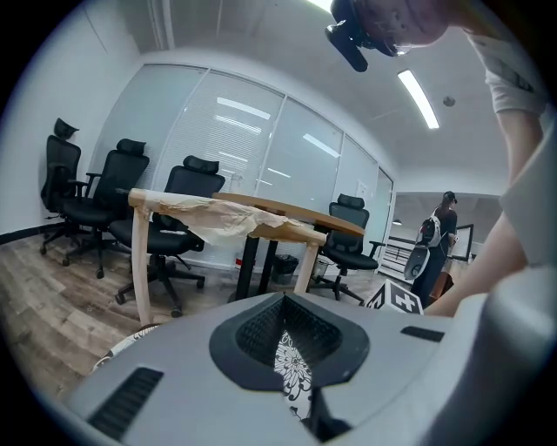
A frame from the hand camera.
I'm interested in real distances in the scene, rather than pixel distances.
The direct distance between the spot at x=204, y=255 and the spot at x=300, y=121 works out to 2.0 m.
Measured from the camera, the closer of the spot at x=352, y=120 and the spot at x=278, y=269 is the spot at x=278, y=269.
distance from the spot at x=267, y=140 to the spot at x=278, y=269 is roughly 1.5 m
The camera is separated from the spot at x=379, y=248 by 2.6 m.
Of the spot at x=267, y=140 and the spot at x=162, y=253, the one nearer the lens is the spot at x=162, y=253.
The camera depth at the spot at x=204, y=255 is 1.3 m.
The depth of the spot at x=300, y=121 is 1.5 m.
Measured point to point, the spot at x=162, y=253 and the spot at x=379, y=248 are 3.6 m apart.
